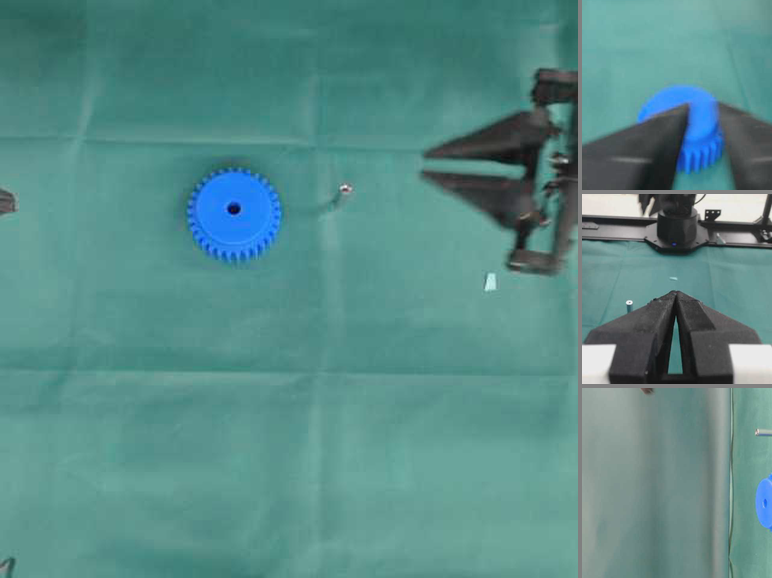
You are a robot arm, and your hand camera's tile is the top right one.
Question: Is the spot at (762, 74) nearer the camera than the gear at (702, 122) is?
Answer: Nope.

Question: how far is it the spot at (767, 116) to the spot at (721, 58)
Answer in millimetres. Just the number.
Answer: 104

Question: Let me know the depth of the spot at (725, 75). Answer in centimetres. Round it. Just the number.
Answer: 47

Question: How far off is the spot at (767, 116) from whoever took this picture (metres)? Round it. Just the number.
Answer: 0.42

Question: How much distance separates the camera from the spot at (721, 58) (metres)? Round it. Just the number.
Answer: 0.49

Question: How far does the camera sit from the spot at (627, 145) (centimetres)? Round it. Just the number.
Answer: 10

